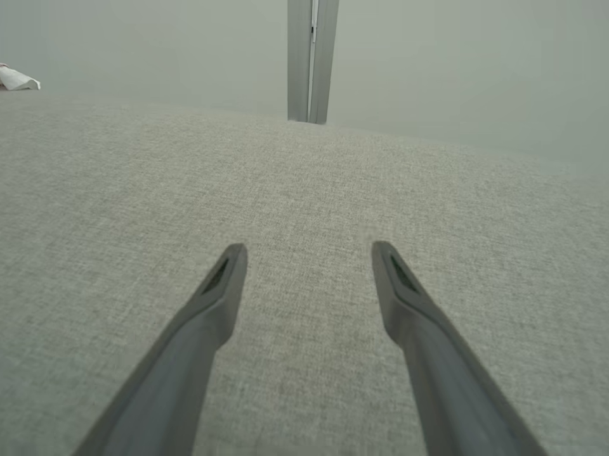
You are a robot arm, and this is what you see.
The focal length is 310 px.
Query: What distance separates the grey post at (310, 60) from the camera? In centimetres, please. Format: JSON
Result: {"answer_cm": 51.7}
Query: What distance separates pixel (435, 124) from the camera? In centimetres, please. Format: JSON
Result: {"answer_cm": 53.1}
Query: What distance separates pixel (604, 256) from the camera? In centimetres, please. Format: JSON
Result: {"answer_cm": 16.2}
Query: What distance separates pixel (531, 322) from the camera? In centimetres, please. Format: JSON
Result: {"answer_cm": 12.8}
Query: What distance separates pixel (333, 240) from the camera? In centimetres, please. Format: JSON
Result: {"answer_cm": 15.5}
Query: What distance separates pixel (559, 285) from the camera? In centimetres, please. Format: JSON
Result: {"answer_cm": 14.4}
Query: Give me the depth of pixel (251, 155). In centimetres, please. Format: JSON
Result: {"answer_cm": 21.6}
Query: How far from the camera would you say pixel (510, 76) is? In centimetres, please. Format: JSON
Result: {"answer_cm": 45.9}
